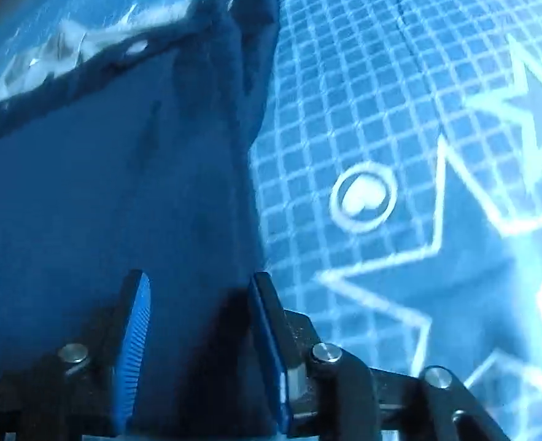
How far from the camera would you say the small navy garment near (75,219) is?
8.0 inches from the camera.
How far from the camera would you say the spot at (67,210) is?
8.2 inches from the camera.
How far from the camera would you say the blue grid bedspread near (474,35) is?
5.9 inches from the camera.
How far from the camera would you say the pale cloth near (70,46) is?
12.5 inches from the camera.
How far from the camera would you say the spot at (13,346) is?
7.1 inches from the camera.
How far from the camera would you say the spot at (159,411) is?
5.5 inches from the camera.
